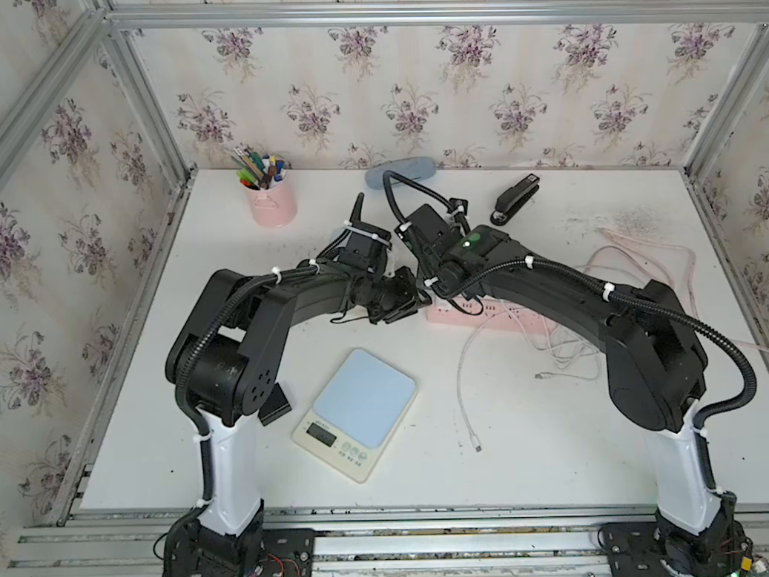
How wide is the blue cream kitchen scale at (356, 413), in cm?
13.6
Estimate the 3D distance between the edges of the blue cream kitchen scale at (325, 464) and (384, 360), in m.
0.178
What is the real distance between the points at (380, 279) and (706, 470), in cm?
49.7
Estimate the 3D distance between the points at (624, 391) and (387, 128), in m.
0.793
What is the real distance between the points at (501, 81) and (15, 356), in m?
0.937
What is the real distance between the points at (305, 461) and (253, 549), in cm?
17.1
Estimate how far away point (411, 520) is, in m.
0.793
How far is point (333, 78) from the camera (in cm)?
108.2
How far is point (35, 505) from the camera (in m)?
0.792
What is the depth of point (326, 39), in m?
1.021
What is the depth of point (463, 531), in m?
0.772
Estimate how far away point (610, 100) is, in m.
1.142
